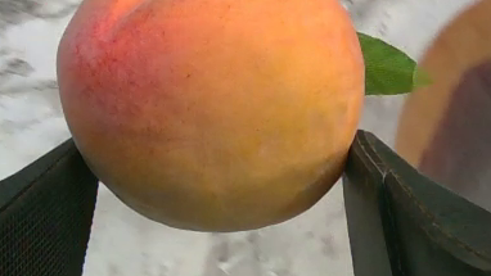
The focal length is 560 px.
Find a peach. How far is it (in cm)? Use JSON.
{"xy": [210, 60], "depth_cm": 10.9}
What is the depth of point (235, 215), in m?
0.119
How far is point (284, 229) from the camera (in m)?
0.404
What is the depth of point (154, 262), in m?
0.352
